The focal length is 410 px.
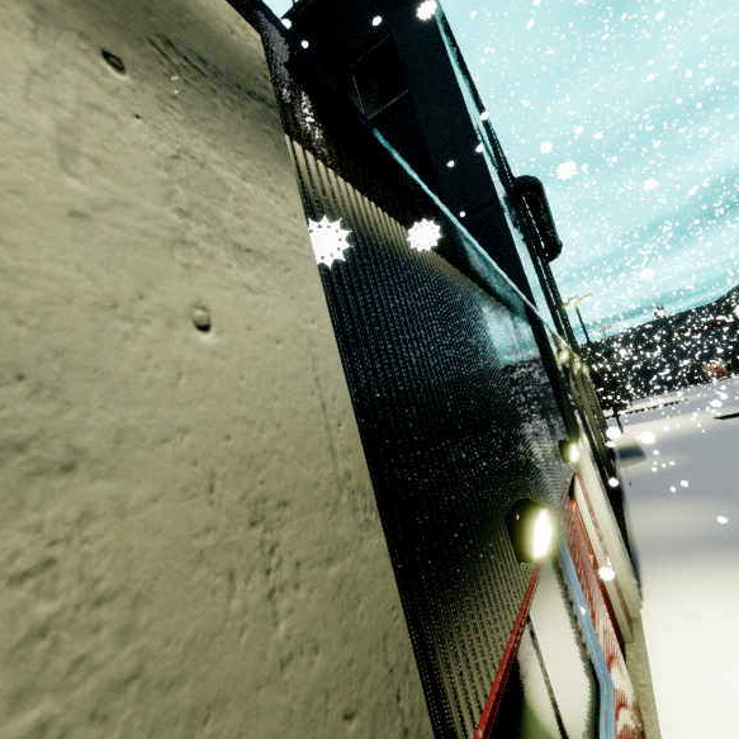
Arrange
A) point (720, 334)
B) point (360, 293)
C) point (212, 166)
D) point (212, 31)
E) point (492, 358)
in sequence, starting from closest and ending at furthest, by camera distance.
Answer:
point (212, 166), point (212, 31), point (360, 293), point (492, 358), point (720, 334)

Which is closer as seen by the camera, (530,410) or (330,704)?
(330,704)

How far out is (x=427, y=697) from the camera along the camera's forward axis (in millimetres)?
1305

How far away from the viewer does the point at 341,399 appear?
1.01 m

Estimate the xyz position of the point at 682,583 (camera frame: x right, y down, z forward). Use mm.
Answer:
(5281, 3614, 7041)

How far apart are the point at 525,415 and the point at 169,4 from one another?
420 cm

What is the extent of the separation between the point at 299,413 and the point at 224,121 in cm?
72

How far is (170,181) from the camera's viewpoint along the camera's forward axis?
75 cm

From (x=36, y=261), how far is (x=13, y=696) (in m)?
0.48

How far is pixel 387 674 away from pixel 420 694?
146mm

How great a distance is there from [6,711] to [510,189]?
17.7 metres

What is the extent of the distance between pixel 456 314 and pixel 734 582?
735 cm

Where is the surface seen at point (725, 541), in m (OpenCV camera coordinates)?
(7.00, 3.39, 8.22)

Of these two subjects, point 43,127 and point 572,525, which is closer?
point 43,127

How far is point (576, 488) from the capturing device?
6401 millimetres

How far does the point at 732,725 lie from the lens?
4.16m

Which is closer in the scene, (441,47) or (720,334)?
(441,47)

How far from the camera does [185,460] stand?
1.97 feet

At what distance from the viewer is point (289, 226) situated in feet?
3.47

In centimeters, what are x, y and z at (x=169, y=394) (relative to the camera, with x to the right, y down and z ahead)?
(-31, 4, 61)

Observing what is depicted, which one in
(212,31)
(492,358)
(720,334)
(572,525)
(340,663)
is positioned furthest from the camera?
(720,334)

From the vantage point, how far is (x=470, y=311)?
3620mm

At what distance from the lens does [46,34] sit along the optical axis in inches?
24.2
